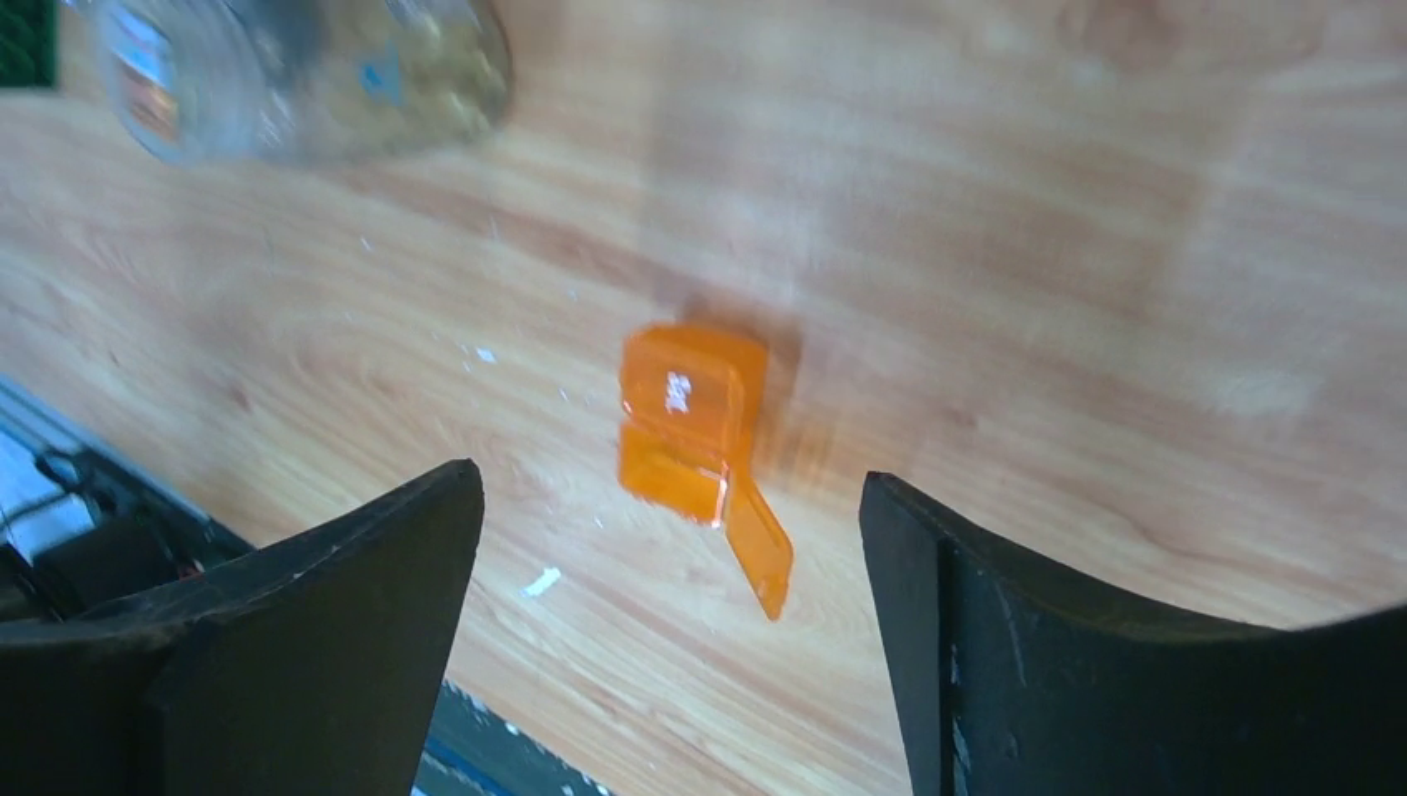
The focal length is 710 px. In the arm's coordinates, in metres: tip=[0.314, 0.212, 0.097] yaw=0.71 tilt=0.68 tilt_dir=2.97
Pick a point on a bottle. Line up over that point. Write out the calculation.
Bottle: pixel (241, 62)
Spot straight below the gripper: (801, 365)
Gap right in the picture ≈ -0.103 m
Gap up in the picture ≈ 0.084 m
Picture right, in the arm's axes = (cos(yaw), sin(yaw)) = (cos(0.71), sin(0.71)) = (0.758, 0.652)
Picture up, in the arm's axes = (-sin(yaw), cos(yaw)) = (-0.652, 0.758)
Move = gap right × picture right + gap up × picture up = -0.103 × (0.758, 0.652) + 0.084 × (-0.652, 0.758) = (-0.133, -0.003) m
New position = tip + move = (0.314, 0.212) + (-0.133, -0.003) = (0.181, 0.209) m
Length of the move = √((-0.133)² + (-0.003)²) = 0.133 m
Lined up before the move (within 0.02 m)? 0.133 ≥ 0.02, so no
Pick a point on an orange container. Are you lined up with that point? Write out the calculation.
Orange container: pixel (696, 368)
Spot straight below the gripper: (801, 365)
Gap right in the picture ≈ -0.024 m
Gap up in the picture ≈ 0.002 m
Picture right, in the arm's axes = (cos(yaw), sin(yaw)) = (cos(0.71), sin(0.71)) = (0.758, 0.652)
Picture up, in the arm's axes = (-sin(yaw), cos(yaw)) = (-0.652, 0.758)
Move = gap right × picture right + gap up × picture up = -0.024 × (0.758, 0.652) + 0.002 × (-0.652, 0.758) = (-0.019, -0.014) m
New position = tip + move = (0.314, 0.212) + (-0.019, -0.014) = (0.295, 0.198) m
Length of the move = √((-0.019)² + (-0.014)²) = 0.024 m
Lined up (within 0.02 m)? 0.024 ≥ 0.02, so no
